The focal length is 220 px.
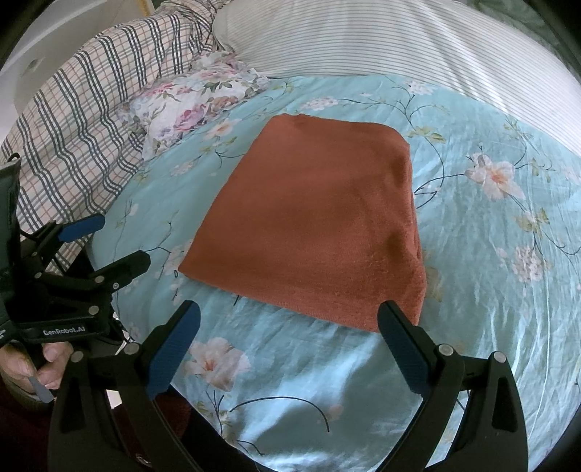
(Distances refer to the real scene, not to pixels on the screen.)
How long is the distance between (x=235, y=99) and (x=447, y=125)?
1.774ft

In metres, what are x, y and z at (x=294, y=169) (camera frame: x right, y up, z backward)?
(0.006, 0.080, -0.245)

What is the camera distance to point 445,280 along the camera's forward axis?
0.538 ft

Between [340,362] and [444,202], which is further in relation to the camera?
[444,202]

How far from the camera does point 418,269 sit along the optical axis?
0.492 ft

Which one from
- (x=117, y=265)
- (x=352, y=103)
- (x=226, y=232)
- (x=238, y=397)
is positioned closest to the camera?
(x=117, y=265)

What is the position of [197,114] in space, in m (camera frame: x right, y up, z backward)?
(-0.255, 0.349, -0.514)

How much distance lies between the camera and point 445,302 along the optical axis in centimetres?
15.1

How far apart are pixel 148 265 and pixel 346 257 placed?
15.6 centimetres

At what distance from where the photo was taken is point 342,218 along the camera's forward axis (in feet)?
0.637

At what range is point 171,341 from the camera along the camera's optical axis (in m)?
0.075

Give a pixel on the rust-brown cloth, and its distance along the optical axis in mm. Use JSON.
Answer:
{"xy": [312, 225], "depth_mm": 198}

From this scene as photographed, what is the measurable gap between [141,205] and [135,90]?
397 mm

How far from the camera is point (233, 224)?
0.222 metres

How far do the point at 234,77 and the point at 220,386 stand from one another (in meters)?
0.729

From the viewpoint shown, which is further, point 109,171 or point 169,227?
point 109,171

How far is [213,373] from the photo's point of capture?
0.166m

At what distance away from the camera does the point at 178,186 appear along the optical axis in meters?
0.363
